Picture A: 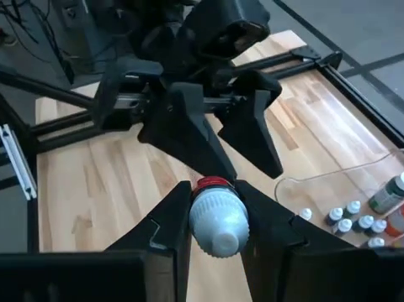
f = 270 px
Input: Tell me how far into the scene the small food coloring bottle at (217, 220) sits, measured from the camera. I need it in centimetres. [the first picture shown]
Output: The small food coloring bottle at (217, 220) sits about 7.3cm away.
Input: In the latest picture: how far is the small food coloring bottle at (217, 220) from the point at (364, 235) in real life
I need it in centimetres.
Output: Roughly 47.4cm in a straight line.
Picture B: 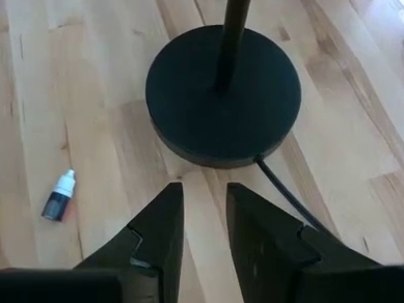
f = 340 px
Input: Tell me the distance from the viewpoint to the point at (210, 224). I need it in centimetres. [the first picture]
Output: It's 7.3cm away.
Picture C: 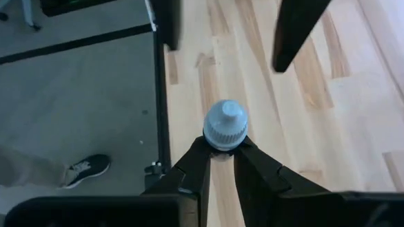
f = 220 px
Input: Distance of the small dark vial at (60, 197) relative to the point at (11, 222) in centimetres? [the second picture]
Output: 5.6cm or so.
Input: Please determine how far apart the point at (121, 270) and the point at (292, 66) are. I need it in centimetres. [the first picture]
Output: It's about 71.2cm.
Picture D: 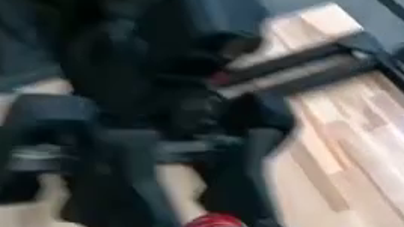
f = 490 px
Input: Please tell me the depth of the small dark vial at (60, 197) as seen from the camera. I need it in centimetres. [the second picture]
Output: Depth: 29.8cm.
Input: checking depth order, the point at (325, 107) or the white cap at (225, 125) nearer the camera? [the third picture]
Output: Going with the white cap at (225, 125).
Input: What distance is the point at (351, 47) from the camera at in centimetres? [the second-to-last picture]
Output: Roughly 37.8cm from the viewpoint.
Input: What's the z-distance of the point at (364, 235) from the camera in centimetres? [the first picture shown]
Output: Depth: 45.1cm.
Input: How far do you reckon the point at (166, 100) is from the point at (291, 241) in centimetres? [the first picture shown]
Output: 13.4cm or so.
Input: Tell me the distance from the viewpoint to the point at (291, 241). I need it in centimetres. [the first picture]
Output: Close to 6.6cm.
